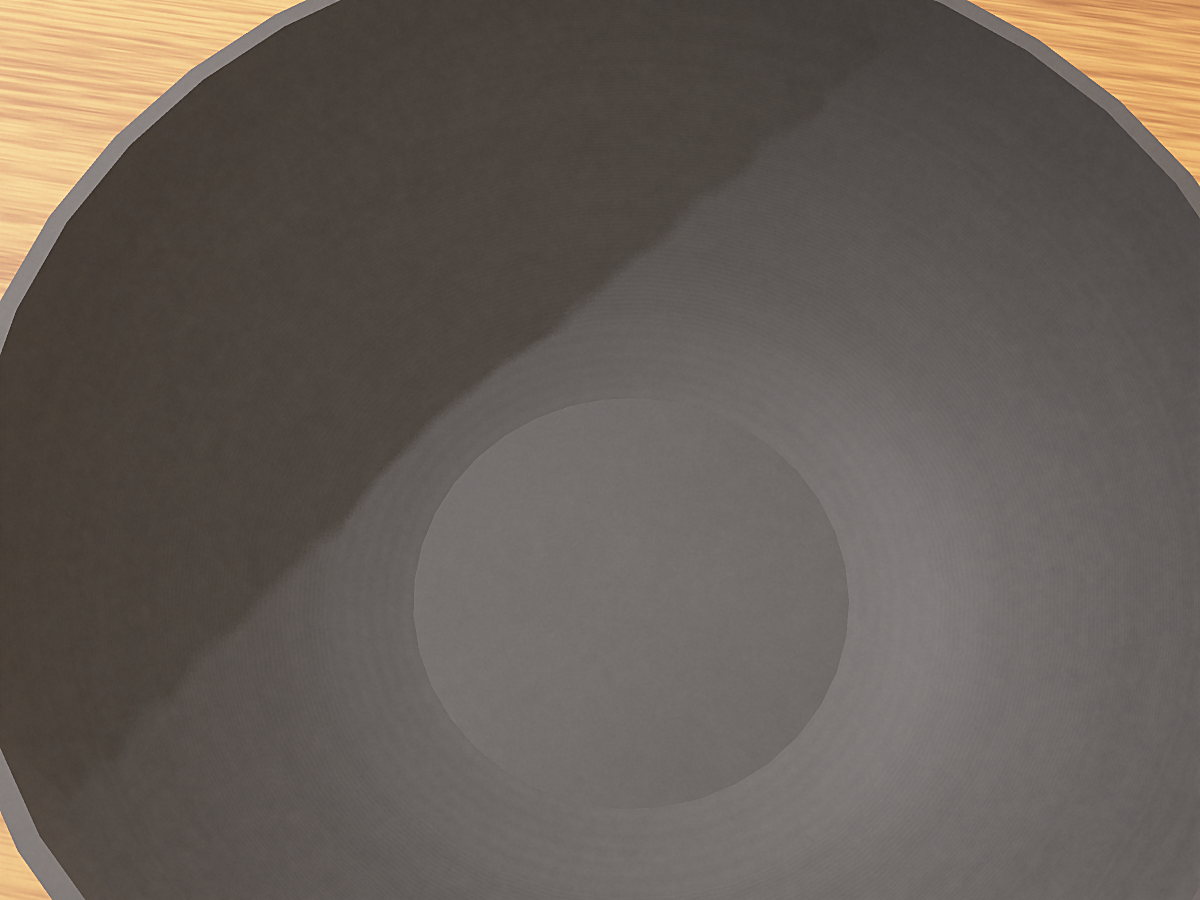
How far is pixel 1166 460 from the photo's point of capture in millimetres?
233

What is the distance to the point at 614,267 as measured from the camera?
0.920ft

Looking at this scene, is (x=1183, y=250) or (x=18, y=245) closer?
(x=1183, y=250)

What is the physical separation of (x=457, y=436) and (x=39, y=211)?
103mm

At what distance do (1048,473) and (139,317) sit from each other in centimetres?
15.1

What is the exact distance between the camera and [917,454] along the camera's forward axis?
26.6 centimetres

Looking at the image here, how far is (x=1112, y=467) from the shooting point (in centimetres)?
24.1

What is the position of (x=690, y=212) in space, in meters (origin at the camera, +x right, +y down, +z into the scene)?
(0.017, -0.044, 0.277)

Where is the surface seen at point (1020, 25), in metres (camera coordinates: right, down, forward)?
(0.089, -0.090, 0.320)

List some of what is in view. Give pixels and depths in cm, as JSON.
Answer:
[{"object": "bowl", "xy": [609, 468], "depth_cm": 27.3}]

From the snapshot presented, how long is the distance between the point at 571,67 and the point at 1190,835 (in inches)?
6.25

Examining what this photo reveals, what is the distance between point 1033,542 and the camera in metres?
0.250

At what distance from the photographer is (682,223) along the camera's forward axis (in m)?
0.278

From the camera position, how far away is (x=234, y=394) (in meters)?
0.257

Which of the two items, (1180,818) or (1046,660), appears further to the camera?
(1046,660)

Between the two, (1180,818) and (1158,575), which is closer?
(1180,818)

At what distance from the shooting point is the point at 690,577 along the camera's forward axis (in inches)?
10.36
